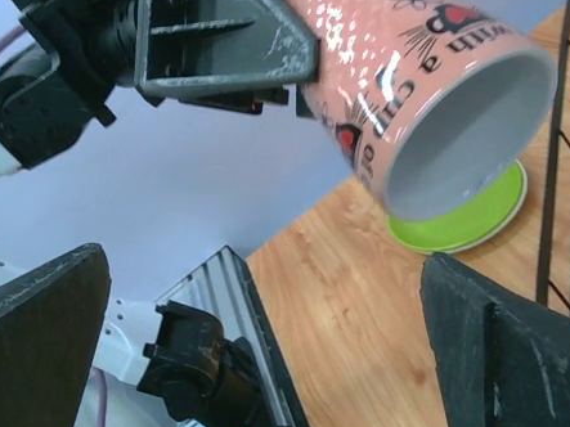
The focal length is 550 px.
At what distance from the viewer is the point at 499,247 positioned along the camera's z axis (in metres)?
0.55

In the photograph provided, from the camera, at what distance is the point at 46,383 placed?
11.3cm

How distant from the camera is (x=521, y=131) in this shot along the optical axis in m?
0.18

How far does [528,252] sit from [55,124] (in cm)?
42.5

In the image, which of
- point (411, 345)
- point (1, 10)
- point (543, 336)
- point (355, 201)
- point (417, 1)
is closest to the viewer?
point (543, 336)

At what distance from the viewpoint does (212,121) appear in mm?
767

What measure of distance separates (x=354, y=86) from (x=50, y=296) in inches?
4.03

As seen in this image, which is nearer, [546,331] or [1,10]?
[546,331]

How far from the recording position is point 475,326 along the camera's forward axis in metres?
0.10

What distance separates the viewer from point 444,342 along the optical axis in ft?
0.41

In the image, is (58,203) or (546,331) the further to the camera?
(58,203)

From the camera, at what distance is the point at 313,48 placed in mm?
177

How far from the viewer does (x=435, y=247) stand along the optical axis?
0.57 metres

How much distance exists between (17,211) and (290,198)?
38.8 cm

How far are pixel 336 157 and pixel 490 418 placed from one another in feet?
2.46

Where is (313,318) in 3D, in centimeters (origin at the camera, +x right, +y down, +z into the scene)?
(3.3, 12.0, 64.1)

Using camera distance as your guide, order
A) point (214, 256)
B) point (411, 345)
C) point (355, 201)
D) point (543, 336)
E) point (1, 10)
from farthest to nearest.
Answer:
point (214, 256), point (355, 201), point (1, 10), point (411, 345), point (543, 336)

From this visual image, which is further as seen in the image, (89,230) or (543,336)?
(89,230)

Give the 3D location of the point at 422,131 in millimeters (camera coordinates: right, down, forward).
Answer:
(43, -26, 172)

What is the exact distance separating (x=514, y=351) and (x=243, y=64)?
145 millimetres

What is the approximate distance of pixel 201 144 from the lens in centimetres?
78.0

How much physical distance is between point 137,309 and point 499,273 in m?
0.34

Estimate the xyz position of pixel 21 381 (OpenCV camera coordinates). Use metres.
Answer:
(-0.049, 0.031, 0.102)
